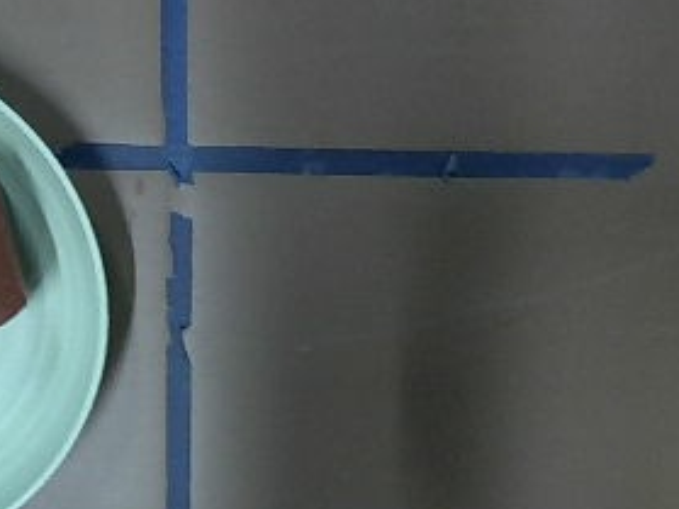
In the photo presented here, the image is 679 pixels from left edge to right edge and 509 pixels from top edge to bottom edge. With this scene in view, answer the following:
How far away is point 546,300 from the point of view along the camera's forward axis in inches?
18.15

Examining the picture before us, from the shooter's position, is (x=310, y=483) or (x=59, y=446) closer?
(x=59, y=446)

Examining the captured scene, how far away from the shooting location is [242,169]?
444 mm

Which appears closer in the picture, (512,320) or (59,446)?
(59,446)

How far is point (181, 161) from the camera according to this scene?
0.441 meters

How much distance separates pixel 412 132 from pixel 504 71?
0.043m

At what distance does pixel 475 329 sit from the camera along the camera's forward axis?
46.0cm

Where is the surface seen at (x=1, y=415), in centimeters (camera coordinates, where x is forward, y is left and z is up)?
(44.0, 13.5, -6.4)

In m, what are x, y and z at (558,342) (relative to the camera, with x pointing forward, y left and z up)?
(0.463, -0.088, -0.036)

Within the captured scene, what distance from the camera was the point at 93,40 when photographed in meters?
0.433

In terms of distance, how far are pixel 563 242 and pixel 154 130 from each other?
16.8cm

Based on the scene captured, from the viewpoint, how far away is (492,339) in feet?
1.513

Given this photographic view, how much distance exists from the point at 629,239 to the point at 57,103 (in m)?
0.233

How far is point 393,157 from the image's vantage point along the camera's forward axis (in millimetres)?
449

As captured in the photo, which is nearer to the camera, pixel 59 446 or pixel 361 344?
pixel 59 446

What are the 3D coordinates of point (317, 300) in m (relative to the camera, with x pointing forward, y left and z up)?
(0.453, 0.009, -0.019)

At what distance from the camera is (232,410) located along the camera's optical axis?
1.495 ft

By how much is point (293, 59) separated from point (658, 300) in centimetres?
17.6

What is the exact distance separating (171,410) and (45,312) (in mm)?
65

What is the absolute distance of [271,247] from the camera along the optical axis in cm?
44.9

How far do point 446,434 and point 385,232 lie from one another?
0.286ft
